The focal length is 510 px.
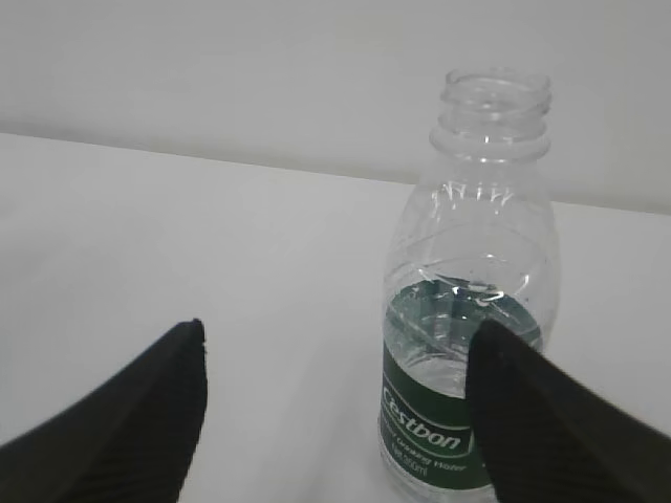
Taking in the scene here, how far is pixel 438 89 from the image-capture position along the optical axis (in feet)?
1.382

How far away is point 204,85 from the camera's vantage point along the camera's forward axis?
489 millimetres

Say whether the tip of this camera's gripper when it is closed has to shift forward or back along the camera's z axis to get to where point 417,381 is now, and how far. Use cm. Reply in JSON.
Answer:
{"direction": "forward", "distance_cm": 5.6}

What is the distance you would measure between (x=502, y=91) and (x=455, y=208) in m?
0.098

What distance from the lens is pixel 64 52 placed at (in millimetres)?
519

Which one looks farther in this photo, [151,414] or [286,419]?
[286,419]

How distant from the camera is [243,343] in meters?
0.307

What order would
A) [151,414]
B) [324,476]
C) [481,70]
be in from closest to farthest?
[151,414], [324,476], [481,70]

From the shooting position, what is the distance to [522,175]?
1.448ft

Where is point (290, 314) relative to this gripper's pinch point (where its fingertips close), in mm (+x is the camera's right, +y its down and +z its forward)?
(-29, 27, 205)

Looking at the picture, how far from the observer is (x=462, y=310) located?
16.2cm

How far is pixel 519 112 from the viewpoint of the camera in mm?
408

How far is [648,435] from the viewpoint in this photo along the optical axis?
73mm

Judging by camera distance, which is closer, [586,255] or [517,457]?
[517,457]

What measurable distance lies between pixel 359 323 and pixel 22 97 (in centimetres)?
48.8

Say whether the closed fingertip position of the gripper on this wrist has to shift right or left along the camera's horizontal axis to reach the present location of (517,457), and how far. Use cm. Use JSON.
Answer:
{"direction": "right", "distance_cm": 3.3}

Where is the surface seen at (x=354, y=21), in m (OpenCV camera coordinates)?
(0.013, -0.168, 0.411)

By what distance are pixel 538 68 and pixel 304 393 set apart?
29.1cm

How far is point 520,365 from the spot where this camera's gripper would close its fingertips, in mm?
44

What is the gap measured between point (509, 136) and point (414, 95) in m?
0.084

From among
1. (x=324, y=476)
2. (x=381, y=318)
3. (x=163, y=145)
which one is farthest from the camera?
(x=163, y=145)

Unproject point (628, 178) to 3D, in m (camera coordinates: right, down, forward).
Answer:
(0.232, -0.043, 0.415)

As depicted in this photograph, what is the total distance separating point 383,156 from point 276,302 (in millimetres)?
196

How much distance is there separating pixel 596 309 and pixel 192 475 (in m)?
0.248

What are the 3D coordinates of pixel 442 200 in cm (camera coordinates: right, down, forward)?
(9.0, -2.7, 44.1)

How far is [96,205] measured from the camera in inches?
17.79

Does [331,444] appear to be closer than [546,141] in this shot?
Yes
